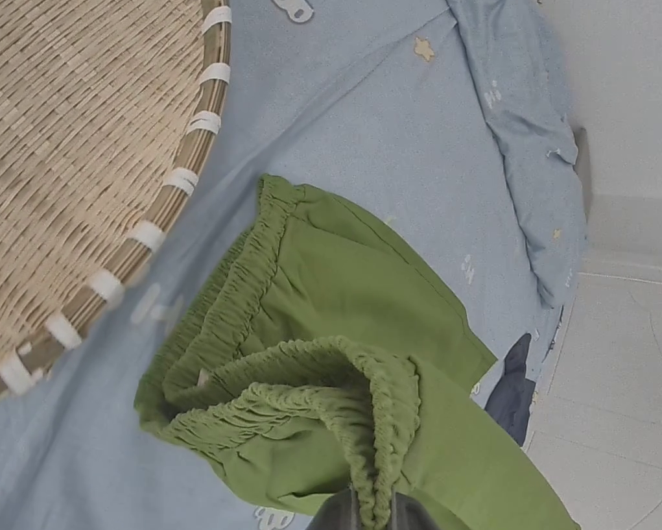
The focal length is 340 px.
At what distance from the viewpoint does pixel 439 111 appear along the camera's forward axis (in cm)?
39.8

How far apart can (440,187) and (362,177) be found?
0.476 feet

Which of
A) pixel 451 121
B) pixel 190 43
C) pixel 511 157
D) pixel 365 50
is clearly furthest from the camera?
pixel 511 157

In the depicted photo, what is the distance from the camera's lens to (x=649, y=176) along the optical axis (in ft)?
3.92

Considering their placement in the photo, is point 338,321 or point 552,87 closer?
point 338,321

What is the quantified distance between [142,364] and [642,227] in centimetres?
185.1

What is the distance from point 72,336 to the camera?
0.343 ft

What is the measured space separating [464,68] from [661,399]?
1.08 m

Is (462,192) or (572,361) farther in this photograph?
(572,361)

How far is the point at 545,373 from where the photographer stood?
96.9cm

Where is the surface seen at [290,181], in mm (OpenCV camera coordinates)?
(-31, -64, 260)

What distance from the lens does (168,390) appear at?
0.585 feet

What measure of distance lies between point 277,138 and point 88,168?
5.20 inches

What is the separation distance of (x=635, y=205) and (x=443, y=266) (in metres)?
1.62

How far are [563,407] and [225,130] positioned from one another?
1.16m

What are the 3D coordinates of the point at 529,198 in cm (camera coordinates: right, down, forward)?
(38.6, -14.4, 59.8)

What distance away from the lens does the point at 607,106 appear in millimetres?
1124

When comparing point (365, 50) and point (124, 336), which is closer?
point (124, 336)

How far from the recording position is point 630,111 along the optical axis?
1.06 meters

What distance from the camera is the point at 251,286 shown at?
214mm

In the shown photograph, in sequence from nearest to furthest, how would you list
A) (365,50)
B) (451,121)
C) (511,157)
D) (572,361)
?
(365,50)
(451,121)
(511,157)
(572,361)

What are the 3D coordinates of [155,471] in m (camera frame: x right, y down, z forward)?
(-0.125, 0.135, 0.191)

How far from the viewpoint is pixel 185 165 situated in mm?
138
